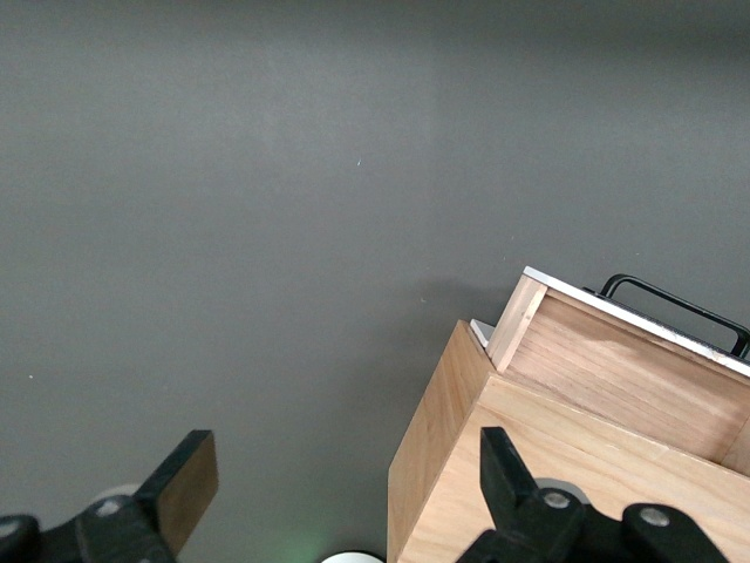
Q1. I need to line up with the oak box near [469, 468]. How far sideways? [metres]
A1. 0.100 to the right

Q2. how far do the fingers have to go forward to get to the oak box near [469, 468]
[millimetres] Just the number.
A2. 274

